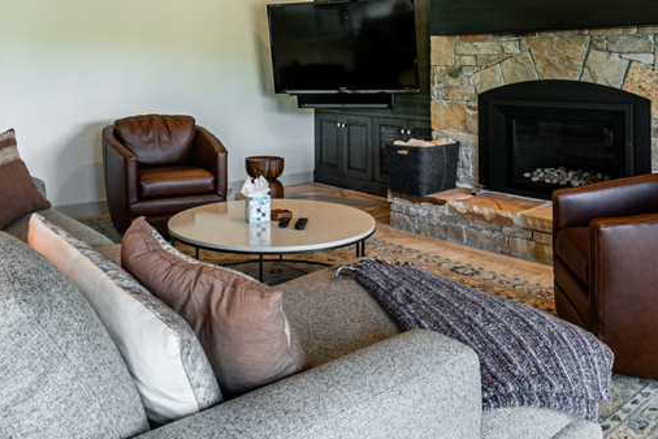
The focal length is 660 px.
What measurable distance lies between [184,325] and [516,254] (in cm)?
336

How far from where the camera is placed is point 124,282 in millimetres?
1257

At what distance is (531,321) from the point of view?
6.05ft

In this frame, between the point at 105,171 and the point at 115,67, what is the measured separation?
0.98m

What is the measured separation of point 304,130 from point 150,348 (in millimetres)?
5600

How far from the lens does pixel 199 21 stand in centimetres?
558

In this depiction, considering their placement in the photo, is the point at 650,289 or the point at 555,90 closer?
the point at 650,289

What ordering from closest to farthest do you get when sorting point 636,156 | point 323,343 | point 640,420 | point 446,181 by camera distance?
point 323,343
point 640,420
point 636,156
point 446,181

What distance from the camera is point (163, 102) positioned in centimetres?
551

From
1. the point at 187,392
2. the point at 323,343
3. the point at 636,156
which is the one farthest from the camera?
the point at 636,156

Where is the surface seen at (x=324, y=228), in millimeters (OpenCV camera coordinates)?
(-25, 33, 3159)

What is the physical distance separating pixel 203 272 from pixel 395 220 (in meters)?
3.69

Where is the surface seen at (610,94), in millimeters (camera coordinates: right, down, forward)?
(1754, -790, 4103)

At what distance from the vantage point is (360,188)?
20.6ft

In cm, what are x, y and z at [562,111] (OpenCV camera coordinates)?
(153, -72, 433)

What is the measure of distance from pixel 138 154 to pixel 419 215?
6.98 feet

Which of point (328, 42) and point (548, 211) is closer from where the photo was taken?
point (548, 211)

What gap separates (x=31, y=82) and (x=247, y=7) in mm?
2054

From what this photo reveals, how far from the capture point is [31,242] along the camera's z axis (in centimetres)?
162

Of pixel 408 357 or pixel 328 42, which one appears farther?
pixel 328 42

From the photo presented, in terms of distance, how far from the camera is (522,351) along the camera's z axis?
1670 mm

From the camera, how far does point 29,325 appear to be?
935mm

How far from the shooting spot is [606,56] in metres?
4.06
